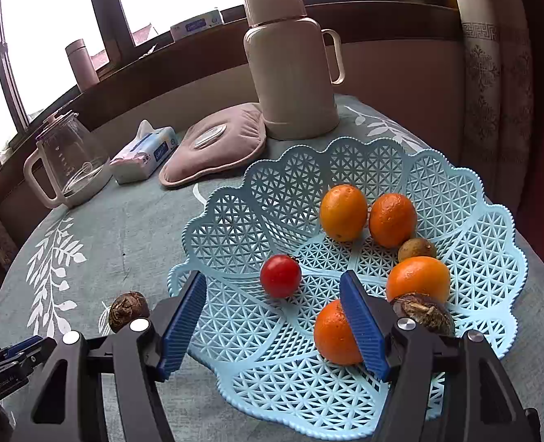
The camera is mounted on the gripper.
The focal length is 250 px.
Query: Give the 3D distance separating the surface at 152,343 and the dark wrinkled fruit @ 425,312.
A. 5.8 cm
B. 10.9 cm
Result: B.
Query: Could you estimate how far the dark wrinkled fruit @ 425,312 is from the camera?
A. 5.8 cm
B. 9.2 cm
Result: B.
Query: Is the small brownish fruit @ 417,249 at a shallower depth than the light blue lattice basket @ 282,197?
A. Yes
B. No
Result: A.
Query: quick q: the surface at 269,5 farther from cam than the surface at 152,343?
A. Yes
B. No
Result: A.
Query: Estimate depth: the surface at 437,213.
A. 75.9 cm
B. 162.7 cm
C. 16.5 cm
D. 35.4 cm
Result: C.
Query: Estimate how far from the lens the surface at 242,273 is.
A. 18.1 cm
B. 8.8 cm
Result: A.
